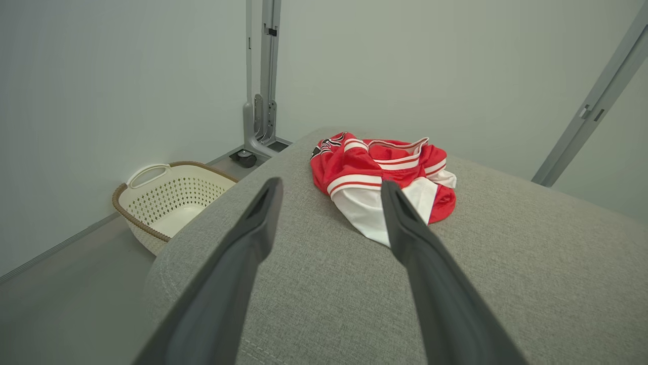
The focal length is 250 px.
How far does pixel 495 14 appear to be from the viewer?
607 millimetres

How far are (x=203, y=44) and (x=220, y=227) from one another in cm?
56.4

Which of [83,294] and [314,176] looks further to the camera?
[83,294]

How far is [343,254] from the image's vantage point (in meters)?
0.258

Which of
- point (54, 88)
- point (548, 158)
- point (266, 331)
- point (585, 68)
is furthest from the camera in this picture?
point (548, 158)

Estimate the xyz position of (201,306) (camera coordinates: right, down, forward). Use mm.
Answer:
(-28, 31, 57)

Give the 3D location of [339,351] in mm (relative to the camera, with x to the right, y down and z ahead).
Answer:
(14, 140, 193)

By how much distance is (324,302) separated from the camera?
218 millimetres

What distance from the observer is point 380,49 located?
2.453ft

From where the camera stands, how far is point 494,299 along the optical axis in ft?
0.767

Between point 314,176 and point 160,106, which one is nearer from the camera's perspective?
point 314,176

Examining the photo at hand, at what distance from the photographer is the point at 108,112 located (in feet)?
1.623

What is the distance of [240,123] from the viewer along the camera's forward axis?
34.02 inches

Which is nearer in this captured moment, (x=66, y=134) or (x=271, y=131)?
(x=66, y=134)

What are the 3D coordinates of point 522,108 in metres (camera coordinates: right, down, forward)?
(0.555, -0.182, 0.668)

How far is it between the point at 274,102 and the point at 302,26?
286 mm

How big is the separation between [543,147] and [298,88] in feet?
2.593

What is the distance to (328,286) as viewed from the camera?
22.9 centimetres

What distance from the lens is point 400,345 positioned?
0.199 meters

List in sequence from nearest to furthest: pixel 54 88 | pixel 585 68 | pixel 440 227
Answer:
pixel 440 227 < pixel 54 88 < pixel 585 68

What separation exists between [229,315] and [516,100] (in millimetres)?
859

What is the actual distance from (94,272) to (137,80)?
1.399ft

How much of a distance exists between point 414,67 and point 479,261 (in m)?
0.632
